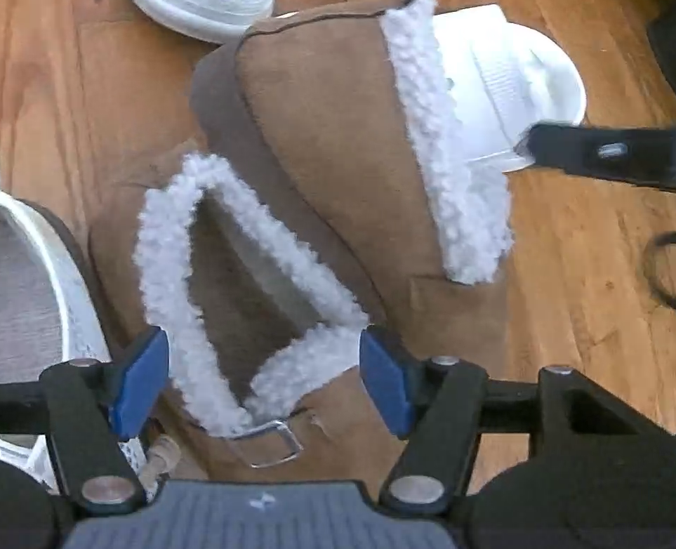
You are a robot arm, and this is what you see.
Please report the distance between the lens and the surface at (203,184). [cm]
Estimated at 18.7cm.

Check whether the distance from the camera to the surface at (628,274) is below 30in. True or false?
True

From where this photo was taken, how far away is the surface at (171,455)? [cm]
About 22.5cm from the camera.

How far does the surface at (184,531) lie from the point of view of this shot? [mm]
The camera is 56mm from the surface at (184,531).

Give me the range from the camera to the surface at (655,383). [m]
Roughly 0.469m from the viewpoint.

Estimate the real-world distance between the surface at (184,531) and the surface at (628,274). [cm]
Approximately 52.2cm.

